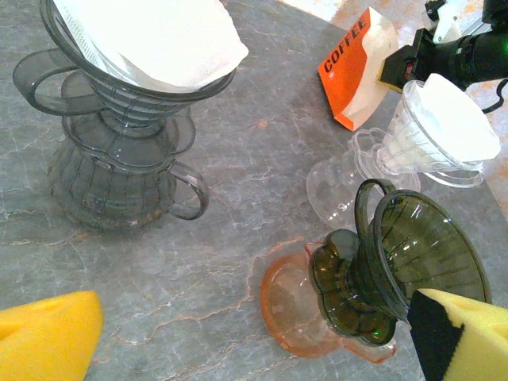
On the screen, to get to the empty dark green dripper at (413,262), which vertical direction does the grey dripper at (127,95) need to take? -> down
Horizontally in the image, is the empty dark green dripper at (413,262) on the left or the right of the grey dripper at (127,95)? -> right
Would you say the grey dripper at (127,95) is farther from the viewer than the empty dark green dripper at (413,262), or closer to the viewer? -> closer
